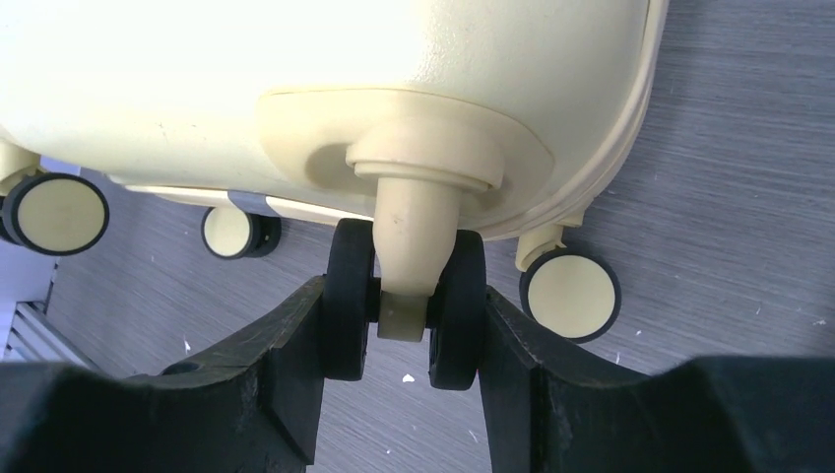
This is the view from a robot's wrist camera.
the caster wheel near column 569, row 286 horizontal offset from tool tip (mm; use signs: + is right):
97
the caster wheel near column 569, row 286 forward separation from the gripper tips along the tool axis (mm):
60
